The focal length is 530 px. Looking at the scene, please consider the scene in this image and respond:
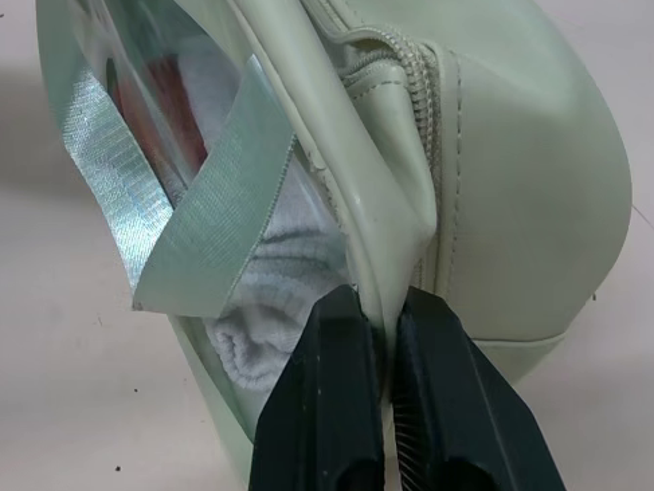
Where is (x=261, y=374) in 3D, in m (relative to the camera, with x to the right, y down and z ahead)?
(-0.020, 0.039, 0.159)

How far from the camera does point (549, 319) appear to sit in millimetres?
124

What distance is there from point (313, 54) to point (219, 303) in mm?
65

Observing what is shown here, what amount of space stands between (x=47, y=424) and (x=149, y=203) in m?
0.09

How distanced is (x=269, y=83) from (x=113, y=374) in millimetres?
159

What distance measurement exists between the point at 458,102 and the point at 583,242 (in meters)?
0.04

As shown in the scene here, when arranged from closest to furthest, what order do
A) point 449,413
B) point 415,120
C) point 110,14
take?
point 449,413 → point 415,120 → point 110,14

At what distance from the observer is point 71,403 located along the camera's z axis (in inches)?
7.73

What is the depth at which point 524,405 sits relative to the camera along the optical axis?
6.8 centimetres

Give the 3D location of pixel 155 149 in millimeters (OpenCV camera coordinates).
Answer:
(-60, -34, 185)

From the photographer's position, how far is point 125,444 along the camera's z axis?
18.9cm

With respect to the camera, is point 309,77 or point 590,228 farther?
point 590,228

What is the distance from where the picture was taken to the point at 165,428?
0.633 feet

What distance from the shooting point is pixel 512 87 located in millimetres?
93

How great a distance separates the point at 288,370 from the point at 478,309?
2.34 inches

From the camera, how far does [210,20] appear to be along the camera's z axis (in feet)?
0.33

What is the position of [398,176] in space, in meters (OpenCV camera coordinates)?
(0.012, -0.012, 0.089)

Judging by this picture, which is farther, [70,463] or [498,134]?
[70,463]

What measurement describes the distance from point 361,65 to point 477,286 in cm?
5.1

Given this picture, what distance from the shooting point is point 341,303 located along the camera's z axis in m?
0.08

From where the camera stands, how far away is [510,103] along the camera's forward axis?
9.2 cm

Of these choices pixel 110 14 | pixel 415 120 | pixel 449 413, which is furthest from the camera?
pixel 110 14
